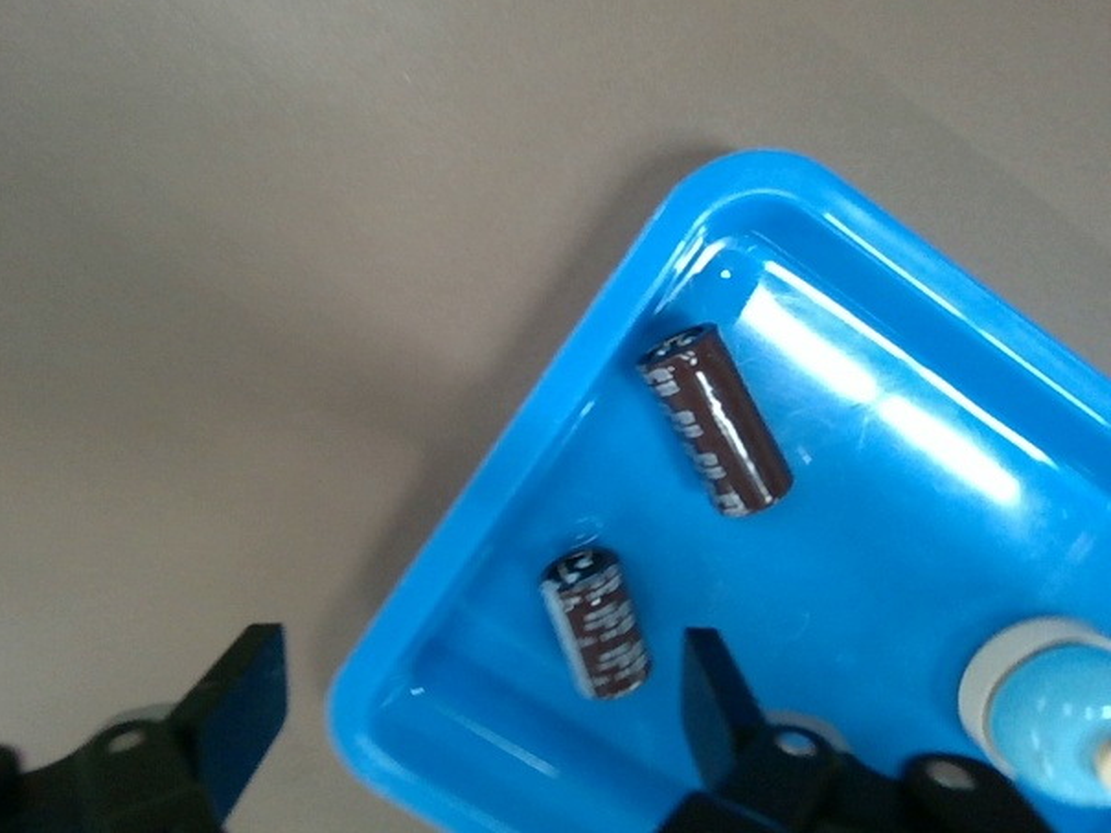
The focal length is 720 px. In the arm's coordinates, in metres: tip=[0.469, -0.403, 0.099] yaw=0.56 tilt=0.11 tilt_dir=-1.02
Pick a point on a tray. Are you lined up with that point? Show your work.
Tray: at (940, 433)
Where the gripper would land: (498, 535)
Offset right in the picture: about 0.160 m
Offset up in the picture: about 0.027 m
Picture right, in the arm's axes = (cos(yaw), sin(yaw)) = (cos(0.56), sin(0.56)) = (0.847, 0.531)
Picture up, in the arm's axes = (-sin(yaw), cos(yaw)) = (-0.531, 0.847)
Move = offset right * picture right + offset up * picture up = 0.160 * (0.847, 0.531) + 0.027 * (-0.531, 0.847) = (0.121, 0.108) m
New position = tip + move = (0.469, -0.403) + (0.121, 0.108) = (0.590, -0.295) m
Length of the move = sqrt(0.121^2 + 0.108^2) = 0.162 m
Lined up (within 0.02 m)? 0.162 >= 0.02, so no
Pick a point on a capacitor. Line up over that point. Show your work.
Capacitor: at (696, 381)
Where the gripper would land: (498, 535)
Offset right in the picture: about 0.064 m
Offset up in the picture: about 0.053 m
Picture right, in the arm's axes = (cos(yaw), sin(yaw)) = (cos(0.56), sin(0.56)) = (0.847, 0.531)
Picture up, in the arm's axes = (-sin(yaw), cos(yaw)) = (-0.531, 0.847)
Move = offset right * picture right + offset up * picture up = 0.064 * (0.847, 0.531) + 0.053 * (-0.531, 0.847) = (0.026, 0.079) m
New position = tip + move = (0.469, -0.403) + (0.026, 0.079) = (0.495, -0.324) m
Length of the move = sqrt(0.026^2 + 0.079^2) = 0.083 m
Already lined up (within 0.02 m)? 0.083 >= 0.02, so no
